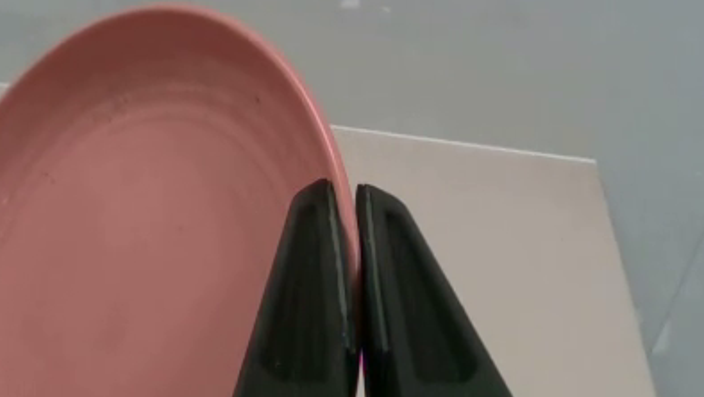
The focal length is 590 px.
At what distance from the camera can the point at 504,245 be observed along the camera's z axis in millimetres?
721

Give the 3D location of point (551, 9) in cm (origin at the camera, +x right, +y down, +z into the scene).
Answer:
(25.2, -24.0, 77.1)

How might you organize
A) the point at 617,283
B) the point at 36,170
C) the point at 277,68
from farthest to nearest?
the point at 617,283, the point at 36,170, the point at 277,68

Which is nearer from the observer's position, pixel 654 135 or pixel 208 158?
pixel 208 158

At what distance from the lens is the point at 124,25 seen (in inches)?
7.10

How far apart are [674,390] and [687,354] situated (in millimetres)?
85

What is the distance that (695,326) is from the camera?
37.30 inches

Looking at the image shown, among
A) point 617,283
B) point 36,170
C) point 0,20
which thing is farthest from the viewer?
point 0,20

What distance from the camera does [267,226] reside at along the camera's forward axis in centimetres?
15.5

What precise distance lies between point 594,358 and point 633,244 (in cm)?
39.5

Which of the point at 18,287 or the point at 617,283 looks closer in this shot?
the point at 18,287

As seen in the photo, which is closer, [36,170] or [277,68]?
[277,68]

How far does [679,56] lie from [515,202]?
267 millimetres

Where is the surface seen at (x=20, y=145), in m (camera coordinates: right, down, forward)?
(-0.118, -0.019, 0.199)

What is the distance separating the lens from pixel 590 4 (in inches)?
29.84

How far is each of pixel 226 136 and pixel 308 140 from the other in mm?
36

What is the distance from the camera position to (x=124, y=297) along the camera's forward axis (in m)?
0.177

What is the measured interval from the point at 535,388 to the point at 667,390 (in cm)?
64.2

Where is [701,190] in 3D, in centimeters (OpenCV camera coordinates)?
(47.8, -1.0, 83.8)

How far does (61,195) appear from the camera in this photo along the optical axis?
19.6 cm

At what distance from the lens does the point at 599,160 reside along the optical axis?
84.7cm

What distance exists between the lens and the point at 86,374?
17.6 cm

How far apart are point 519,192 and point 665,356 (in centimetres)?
41.6
